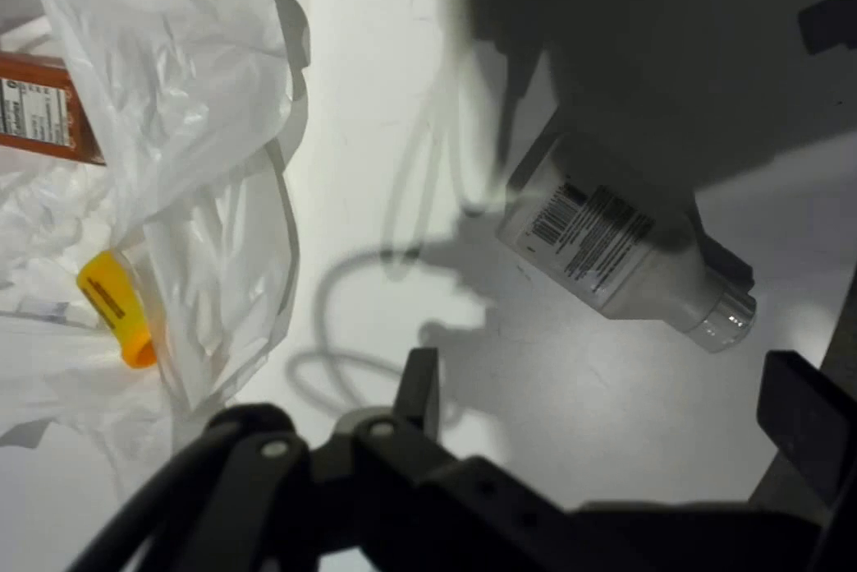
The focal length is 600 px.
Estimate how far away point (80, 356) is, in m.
0.364
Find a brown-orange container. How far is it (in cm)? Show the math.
Pixel: (21, 111)
Edge pixels: (25, 150), (37, 56)
Apparent size = √((37 − 25)² + (150 − 56)²) = 95 px
Real size ≈ 4.6 cm
Depth = focal length × real size / apparent size = 600 × 4.6 / 95 = 29.1 cm
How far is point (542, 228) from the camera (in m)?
0.248
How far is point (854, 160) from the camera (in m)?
0.258
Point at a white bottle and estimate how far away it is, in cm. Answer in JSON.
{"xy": [593, 233], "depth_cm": 24.2}
